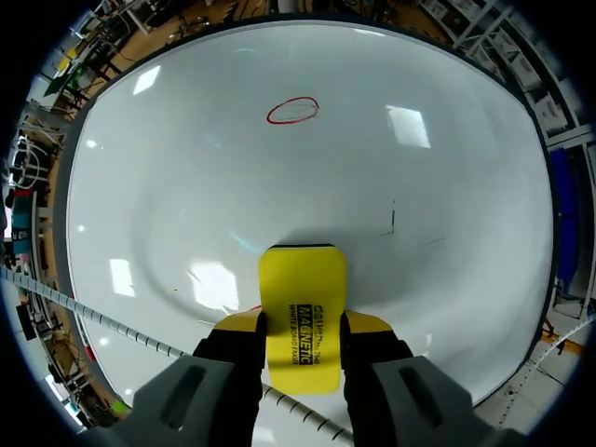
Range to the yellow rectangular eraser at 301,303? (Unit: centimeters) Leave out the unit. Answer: 9.6
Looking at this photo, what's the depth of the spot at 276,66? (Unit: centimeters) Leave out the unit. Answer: 13.3
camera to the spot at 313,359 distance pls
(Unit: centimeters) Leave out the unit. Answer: 9.4
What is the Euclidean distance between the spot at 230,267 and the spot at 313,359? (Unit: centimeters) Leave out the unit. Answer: 8.3
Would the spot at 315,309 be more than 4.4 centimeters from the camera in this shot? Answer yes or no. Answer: Yes.
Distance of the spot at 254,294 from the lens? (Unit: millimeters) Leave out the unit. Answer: 131
